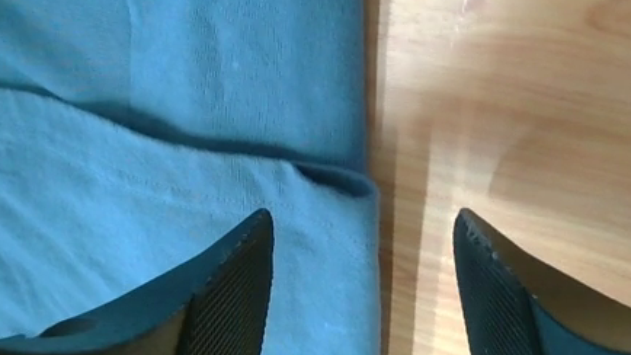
> sideways offset the blue cloth at 137,63 vs gripper
In inches, please. Use signs: + is left.
3.1
> In the approach direction, what's the distance between the fingertips and the blue cloth at 137,63 (inches)?
2.5
